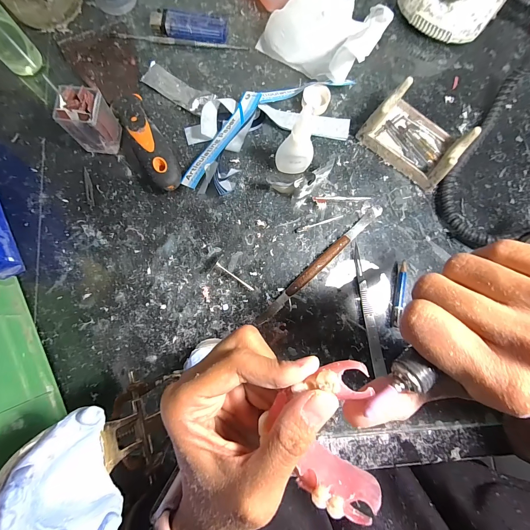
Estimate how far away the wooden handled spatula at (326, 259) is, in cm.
27.8
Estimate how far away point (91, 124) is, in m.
0.247
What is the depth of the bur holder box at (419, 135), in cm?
28.6
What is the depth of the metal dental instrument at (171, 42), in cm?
30.7
